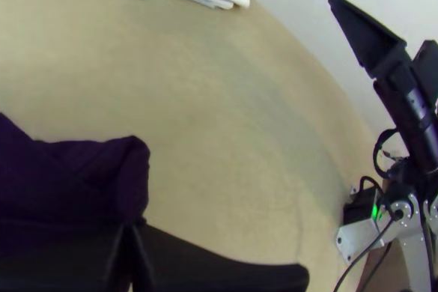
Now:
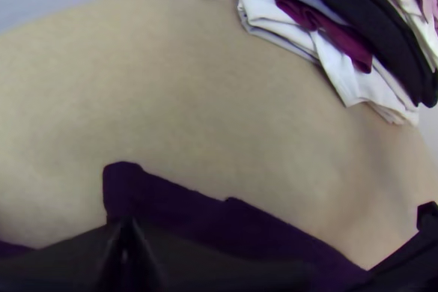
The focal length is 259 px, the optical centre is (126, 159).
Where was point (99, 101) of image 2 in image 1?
out of view
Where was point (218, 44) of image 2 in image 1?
out of view
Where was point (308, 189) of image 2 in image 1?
[77, 48]
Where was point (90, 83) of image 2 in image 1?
out of view
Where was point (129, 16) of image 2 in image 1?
out of view
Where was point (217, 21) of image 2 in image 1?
out of view
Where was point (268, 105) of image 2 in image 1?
[52, 8]
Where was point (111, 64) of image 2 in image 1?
out of view
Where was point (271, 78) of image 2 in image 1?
out of view
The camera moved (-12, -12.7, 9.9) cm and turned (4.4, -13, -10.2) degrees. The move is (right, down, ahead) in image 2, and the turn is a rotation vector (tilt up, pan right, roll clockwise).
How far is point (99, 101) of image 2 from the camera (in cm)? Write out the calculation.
In image 1: out of view, so can't triangulate
Depth ≈ 18.9 cm
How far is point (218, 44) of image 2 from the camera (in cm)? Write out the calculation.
In image 1: out of view, so can't triangulate
Depth ≈ 22.7 cm
